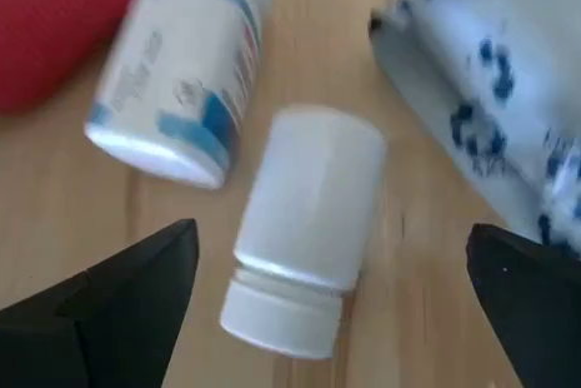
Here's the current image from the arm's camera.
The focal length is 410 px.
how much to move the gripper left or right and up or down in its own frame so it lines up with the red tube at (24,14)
0.115 meters to the left and 0.058 meters up
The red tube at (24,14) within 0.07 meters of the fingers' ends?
no
